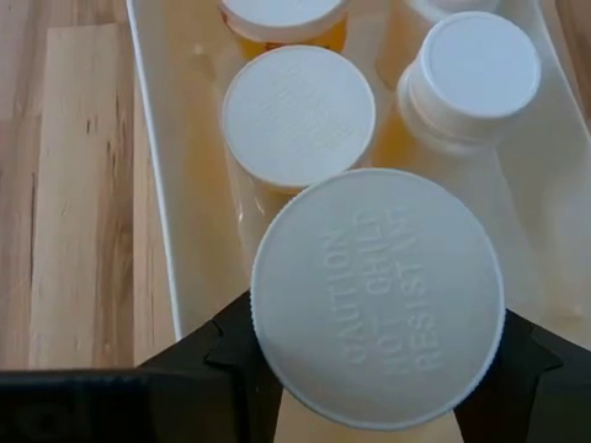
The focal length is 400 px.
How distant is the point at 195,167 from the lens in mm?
195

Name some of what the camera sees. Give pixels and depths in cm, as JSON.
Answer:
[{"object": "white cap", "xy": [377, 295], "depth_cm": 7.5}]

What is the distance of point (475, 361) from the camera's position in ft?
0.230

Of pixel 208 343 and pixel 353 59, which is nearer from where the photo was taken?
pixel 208 343

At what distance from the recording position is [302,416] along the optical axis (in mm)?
167

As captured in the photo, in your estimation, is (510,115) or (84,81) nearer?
(510,115)

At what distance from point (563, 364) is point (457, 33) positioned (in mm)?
99

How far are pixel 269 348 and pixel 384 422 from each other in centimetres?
2.5

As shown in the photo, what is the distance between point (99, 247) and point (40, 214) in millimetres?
33

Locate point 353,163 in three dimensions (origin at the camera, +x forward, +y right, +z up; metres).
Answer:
(0.116, 0.017, 0.017)

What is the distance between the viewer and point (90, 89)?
210 mm

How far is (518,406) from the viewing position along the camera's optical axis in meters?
0.061

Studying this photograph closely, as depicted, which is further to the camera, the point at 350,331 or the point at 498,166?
the point at 498,166

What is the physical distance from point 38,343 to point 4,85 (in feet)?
0.429

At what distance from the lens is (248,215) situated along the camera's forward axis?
7.37 inches

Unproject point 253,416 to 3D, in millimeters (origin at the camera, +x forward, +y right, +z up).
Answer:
(70, -7, -34)

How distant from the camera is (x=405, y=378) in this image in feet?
0.232

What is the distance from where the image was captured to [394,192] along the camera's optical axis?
0.079 m
